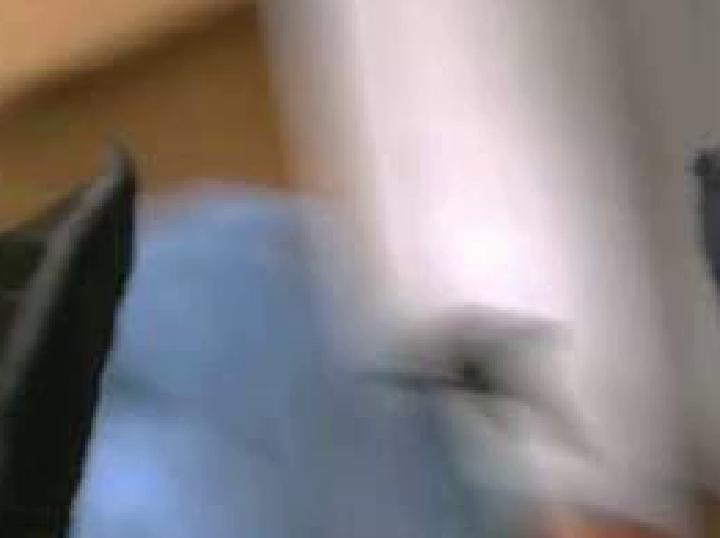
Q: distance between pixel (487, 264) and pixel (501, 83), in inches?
approx 3.9 in
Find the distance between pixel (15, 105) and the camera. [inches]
I'd estimate 27.0 in.
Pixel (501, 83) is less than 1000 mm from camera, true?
yep
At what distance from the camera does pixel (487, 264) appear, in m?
0.637 m.
